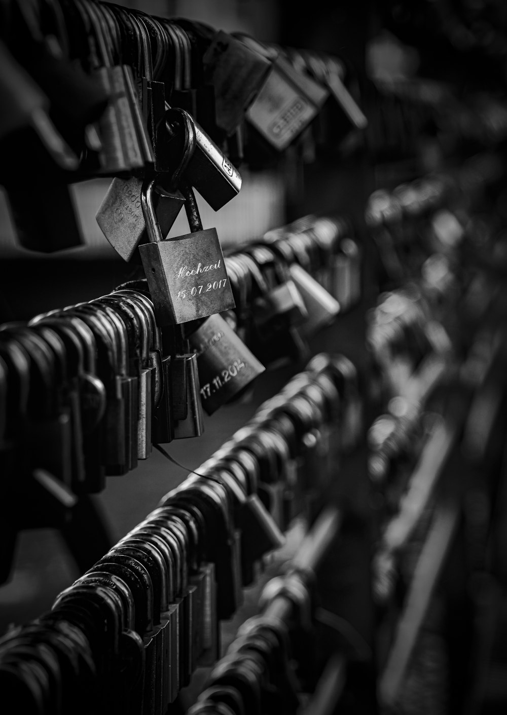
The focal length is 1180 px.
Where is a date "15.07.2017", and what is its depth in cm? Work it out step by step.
Position in the image: (202, 289)
Endpoints: (178, 295), (226, 281)
Size in the image = √((226 − 178)² + (295 − 281)²) = 50 px
Real size ≈ 2.5 cm
Depth = focal length × real size / size in the image = 1180 × 2.5 / 50 = 59.0 cm
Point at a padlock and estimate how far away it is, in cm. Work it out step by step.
Position in the image: (184, 266)
Endpoints: (152, 179), (200, 317)
Size in the image = √((200 − 152)² + (317 − 179)²) = 146 px
Real size ≈ 7.1 cm
Depth = focal length × real size / size in the image = 1180 × 7.1 / 146 = 57.4 cm
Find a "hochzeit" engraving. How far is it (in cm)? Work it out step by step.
Position in the image: (196, 270)
Endpoints: (177, 274), (219, 264)
Size in the image = √((219 − 177)² + (274 − 264)²) = 43 px
Real size ≈ 2.1 cm
Depth = focal length × real size / size in the image = 1180 × 2.1 / 43 = 57.6 cm
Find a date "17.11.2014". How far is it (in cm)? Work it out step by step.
Position in the image: (221, 378)
Endpoints: (202, 395), (243, 362)
Size in the image = √((243 − 202)² + (395 − 362)²) = 53 px
Real size ≈ 2.8 cm
Depth = focal length × real size / size in the image = 1180 × 2.8 / 53 = 62.3 cm
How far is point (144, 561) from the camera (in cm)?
59.4
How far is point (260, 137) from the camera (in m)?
0.738
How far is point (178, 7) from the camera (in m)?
0.725
